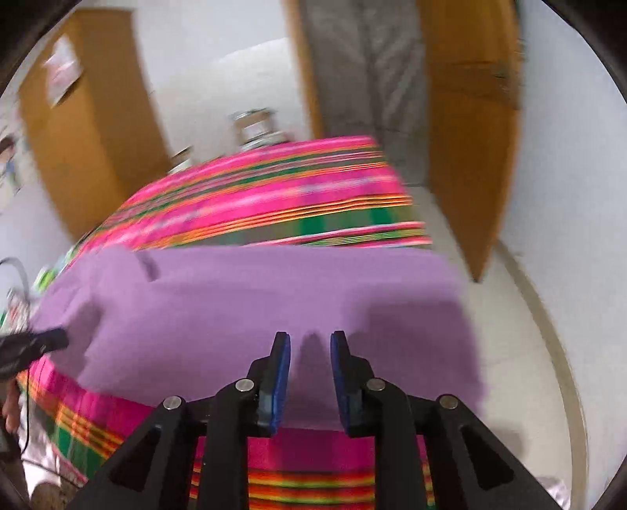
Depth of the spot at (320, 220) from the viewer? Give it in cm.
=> Close to 27.5 cm.
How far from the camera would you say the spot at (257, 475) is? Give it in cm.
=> Looks like 10.1 cm.
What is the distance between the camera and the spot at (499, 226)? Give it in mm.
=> I'd estimate 751 mm.
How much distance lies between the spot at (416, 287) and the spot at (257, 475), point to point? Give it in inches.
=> Somewhere around 6.7 in.
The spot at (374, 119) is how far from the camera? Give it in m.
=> It's roughly 1.386 m from the lens.
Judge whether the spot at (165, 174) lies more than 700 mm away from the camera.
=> Yes
